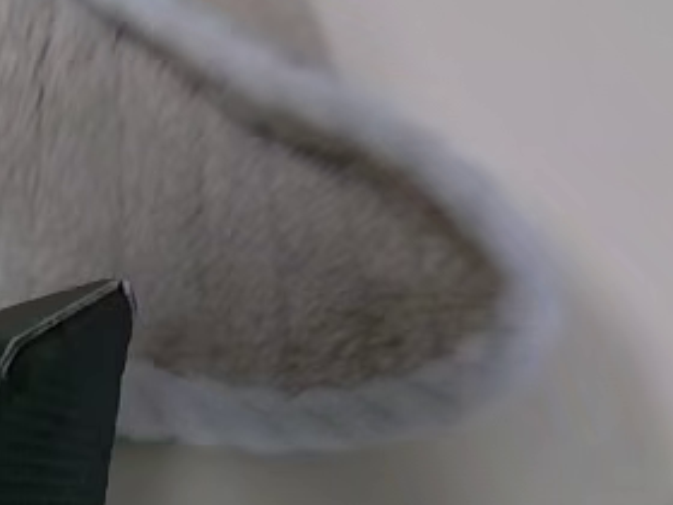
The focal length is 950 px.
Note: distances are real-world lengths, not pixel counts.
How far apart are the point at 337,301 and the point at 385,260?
1.2cm

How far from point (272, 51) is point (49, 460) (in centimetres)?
9.9

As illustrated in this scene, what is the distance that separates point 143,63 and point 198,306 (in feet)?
0.137

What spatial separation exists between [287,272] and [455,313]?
2.9 centimetres

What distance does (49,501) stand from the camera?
7.8 cm

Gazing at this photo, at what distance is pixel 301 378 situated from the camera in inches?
5.32

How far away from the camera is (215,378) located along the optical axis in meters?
0.130

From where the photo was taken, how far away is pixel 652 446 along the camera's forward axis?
161 millimetres

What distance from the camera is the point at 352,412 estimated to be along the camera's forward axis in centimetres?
13.7

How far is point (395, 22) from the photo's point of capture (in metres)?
0.181

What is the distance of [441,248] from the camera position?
0.155m

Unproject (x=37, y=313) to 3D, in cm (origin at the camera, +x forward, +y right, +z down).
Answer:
(8.5, -2.7, 0.5)

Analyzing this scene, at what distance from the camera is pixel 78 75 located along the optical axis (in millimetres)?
143

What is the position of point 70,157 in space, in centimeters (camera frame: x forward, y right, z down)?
(13.6, -3.7, -1.3)

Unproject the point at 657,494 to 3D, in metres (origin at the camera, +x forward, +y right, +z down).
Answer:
(0.159, 0.054, 0.041)

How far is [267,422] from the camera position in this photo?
13.0cm
